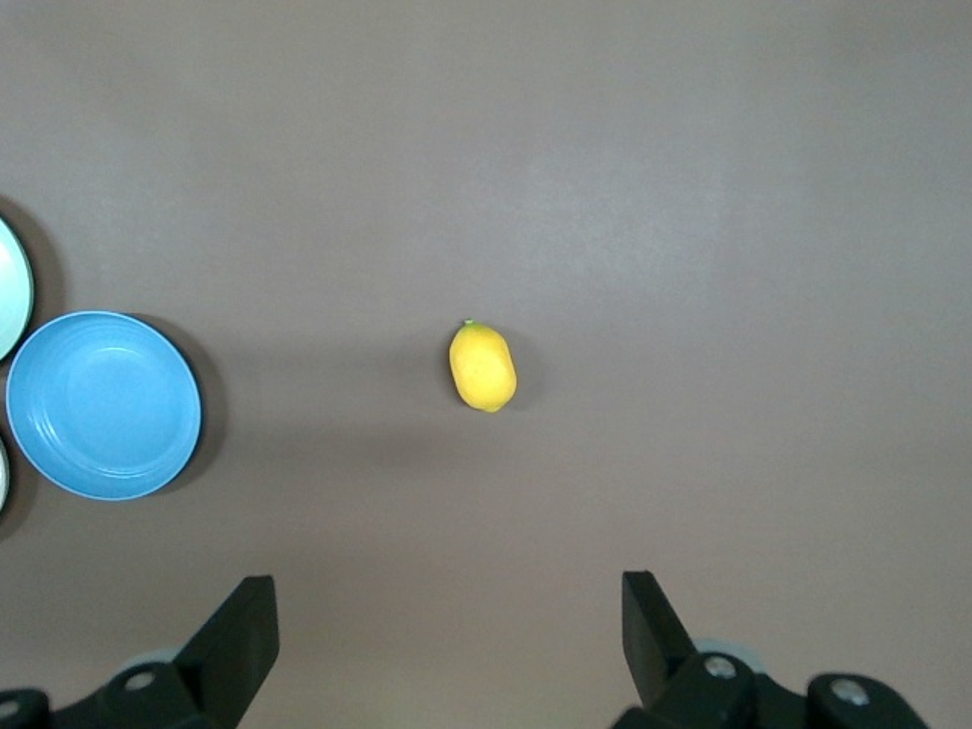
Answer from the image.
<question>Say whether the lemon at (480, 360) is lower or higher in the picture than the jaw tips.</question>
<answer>higher</answer>
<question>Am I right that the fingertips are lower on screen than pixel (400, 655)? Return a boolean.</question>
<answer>false</answer>
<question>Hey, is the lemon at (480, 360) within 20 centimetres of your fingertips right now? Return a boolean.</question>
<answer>false</answer>
